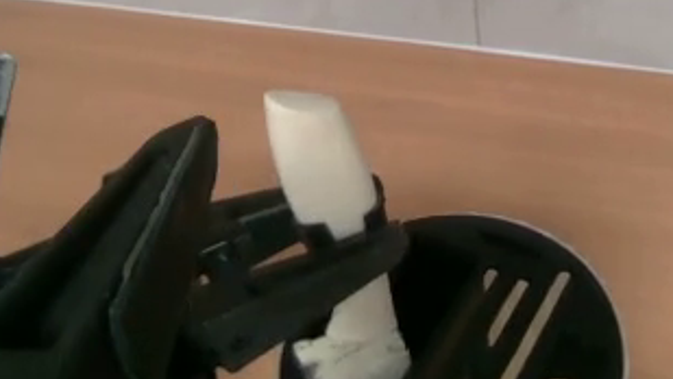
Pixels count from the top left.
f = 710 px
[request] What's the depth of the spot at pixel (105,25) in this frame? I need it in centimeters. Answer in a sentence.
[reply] The distance from the camera to the spot at pixel (105,25) is 98.3 centimeters.
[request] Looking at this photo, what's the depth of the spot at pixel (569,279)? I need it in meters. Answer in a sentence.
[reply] From the lens, the spot at pixel (569,279) is about 0.333 meters away.
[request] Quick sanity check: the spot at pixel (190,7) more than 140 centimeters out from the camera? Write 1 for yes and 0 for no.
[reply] 0
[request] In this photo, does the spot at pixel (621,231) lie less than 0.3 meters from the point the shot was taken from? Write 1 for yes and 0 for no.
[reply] 0
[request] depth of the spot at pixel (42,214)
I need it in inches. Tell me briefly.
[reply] The depth of the spot at pixel (42,214) is 30.3 inches.
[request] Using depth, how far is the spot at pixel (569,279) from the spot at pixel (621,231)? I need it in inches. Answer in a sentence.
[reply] The distance of the spot at pixel (569,279) from the spot at pixel (621,231) is about 11.1 inches.
